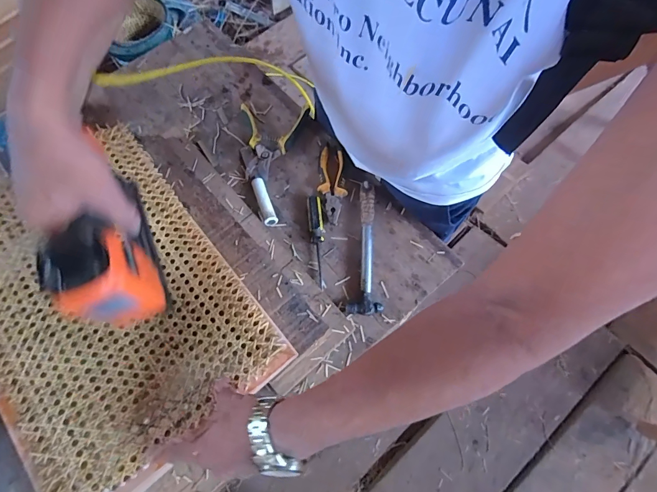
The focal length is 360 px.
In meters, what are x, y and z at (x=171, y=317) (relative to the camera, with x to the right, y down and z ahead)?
(-0.210, 0.096, 0.480)

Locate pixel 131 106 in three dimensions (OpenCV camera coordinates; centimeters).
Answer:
(-41.2, -29.2, 74.9)

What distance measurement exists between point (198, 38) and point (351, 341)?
74.2cm

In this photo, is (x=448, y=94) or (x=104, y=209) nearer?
(x=448, y=94)

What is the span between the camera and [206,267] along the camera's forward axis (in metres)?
0.506

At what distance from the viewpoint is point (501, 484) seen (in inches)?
43.13

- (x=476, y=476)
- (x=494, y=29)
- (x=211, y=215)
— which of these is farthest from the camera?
(x=476, y=476)

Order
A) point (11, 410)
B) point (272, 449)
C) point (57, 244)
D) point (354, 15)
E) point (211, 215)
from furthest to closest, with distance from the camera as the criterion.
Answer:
point (211, 215) > point (11, 410) > point (272, 449) > point (57, 244) > point (354, 15)

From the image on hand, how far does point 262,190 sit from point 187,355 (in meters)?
0.310

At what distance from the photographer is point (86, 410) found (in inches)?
16.83

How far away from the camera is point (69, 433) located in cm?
41.3

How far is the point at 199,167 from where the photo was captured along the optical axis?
0.666 m

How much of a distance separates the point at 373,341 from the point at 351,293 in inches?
3.37

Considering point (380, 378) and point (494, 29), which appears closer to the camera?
point (494, 29)

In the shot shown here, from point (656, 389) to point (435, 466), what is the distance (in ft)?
2.424

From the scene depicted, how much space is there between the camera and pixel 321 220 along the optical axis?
63.1 cm

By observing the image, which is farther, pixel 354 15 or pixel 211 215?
pixel 211 215

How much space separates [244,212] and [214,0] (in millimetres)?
2058

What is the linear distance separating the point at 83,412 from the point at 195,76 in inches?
26.10

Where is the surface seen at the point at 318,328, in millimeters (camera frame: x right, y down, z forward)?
(-14, 117, 505)

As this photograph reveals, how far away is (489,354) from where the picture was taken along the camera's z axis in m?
0.250

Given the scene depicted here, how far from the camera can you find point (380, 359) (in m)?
0.310

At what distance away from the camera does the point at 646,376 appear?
1165 mm
